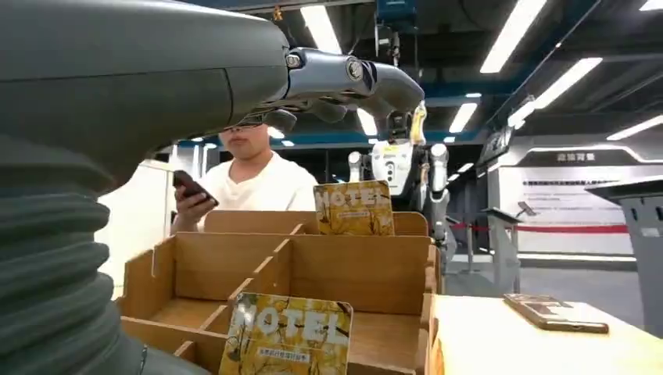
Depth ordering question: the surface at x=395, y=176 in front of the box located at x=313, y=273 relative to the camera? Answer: No
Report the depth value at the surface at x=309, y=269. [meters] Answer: About 0.245 m
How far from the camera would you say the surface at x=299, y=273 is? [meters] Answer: About 0.248 m
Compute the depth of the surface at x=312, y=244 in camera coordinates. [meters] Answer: About 0.244 m
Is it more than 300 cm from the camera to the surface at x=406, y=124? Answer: No
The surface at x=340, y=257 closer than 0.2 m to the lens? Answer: No
